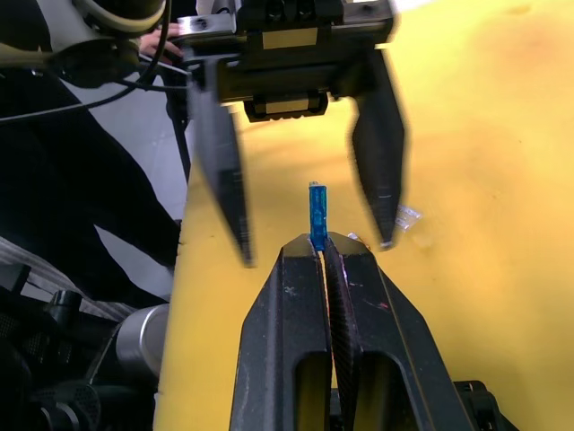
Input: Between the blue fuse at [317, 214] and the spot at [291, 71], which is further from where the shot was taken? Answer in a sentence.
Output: My answer is the spot at [291, 71].
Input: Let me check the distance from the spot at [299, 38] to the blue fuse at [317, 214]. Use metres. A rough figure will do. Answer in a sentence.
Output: My estimate is 0.07 m.
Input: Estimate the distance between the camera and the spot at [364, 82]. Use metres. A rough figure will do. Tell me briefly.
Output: 0.14 m.
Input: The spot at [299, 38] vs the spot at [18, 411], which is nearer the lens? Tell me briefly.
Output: Going with the spot at [299, 38].
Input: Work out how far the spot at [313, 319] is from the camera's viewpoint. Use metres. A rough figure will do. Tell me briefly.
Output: Looks like 0.06 m.
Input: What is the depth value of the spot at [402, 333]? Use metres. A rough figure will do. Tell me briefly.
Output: 0.06 m, roughly.
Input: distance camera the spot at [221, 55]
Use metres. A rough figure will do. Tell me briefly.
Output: Depth: 0.12 m.
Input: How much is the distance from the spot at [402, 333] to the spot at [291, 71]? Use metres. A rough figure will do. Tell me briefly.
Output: 0.11 m or so.
